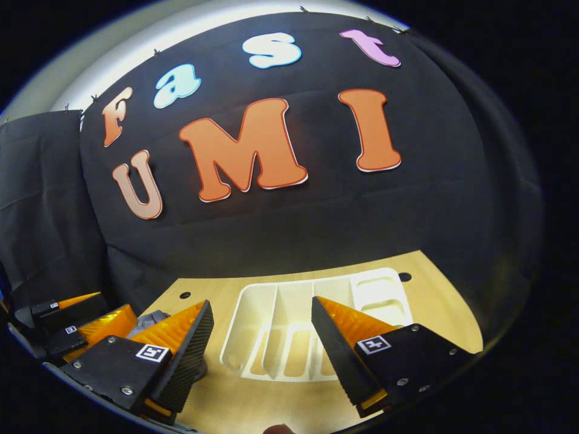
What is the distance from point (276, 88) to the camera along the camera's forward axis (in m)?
0.449

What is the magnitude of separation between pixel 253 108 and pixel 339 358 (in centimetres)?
61.2

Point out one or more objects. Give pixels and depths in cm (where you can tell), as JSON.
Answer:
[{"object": "table", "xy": [439, 313]}, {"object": "bookshelf", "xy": [282, 337], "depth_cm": 40.6}, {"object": "schoolbag", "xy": [154, 319]}]

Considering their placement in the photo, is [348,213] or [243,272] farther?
[243,272]

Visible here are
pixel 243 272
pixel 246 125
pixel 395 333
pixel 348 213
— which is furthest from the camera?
pixel 243 272

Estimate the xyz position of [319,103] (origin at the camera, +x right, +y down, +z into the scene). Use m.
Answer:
(0.103, -0.365, 0.463)

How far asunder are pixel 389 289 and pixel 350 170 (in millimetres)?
380

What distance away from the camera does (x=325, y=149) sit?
51.8 cm

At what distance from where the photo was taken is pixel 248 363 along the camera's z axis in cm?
32.2

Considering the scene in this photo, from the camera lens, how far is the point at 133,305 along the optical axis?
76.7cm

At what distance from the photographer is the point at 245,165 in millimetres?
550

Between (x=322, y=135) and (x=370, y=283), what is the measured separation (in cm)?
43.9

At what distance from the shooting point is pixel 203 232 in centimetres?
67.1

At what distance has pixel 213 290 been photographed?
704 mm

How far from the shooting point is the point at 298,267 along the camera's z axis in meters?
0.710

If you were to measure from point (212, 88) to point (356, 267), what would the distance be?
0.865 m

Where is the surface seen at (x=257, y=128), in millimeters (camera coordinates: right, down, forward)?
(-80, -293, 499)
